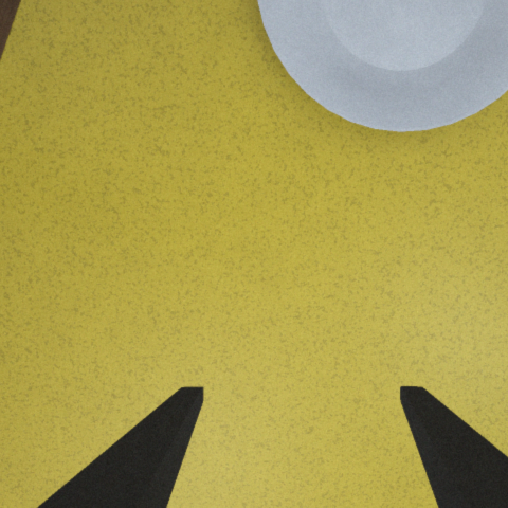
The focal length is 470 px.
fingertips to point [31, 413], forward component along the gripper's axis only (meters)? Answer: About 0.269 meters.
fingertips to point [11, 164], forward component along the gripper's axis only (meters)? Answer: About 0.267 meters.
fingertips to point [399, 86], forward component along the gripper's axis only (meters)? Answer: About 0.254 meters.
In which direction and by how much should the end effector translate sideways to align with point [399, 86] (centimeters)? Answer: Right by 7.4 centimeters.
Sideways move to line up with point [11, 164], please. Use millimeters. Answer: Left by 235 millimeters.
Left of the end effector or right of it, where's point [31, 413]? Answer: Left.
